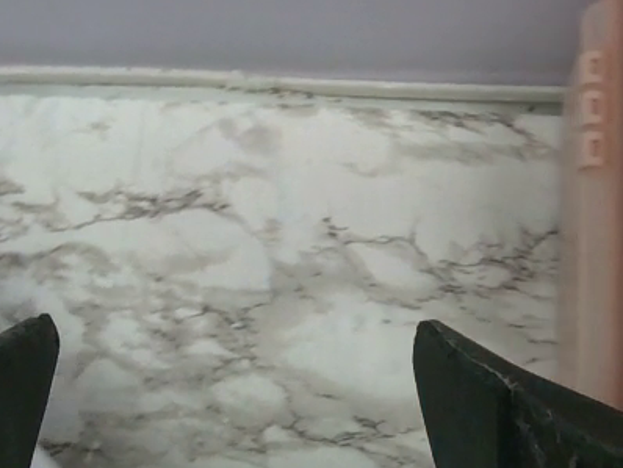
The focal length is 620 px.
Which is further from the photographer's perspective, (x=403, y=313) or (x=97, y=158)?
(x=97, y=158)

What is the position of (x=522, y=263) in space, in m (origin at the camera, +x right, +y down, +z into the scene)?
(0.124, 0.018, 0.375)

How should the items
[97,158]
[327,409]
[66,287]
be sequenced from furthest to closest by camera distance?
[97,158], [66,287], [327,409]

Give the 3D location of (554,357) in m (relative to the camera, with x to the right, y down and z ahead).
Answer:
(0.137, 0.070, 0.358)

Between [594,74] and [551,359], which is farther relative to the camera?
[551,359]

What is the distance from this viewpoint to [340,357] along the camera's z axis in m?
0.36

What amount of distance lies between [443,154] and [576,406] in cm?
31.8

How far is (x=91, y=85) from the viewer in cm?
42.3

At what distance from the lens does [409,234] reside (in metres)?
0.38

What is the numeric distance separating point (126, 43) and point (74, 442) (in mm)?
257

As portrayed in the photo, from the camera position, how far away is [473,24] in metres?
0.36

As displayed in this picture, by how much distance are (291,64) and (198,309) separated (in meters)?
0.17

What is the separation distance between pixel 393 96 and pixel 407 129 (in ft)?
0.08

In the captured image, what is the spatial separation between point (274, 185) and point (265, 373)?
0.12 m

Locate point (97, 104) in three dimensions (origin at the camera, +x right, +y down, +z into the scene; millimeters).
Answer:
(-149, -91, 419)

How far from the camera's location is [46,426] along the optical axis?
35.3 centimetres

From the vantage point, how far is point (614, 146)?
269 millimetres

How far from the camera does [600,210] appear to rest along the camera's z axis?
26.5cm

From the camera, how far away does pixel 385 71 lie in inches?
16.23

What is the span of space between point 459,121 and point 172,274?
0.21m

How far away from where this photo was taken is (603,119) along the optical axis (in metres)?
0.27

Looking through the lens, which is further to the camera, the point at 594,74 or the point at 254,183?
the point at 254,183

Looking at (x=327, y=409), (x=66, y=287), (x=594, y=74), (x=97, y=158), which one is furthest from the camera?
(x=97, y=158)
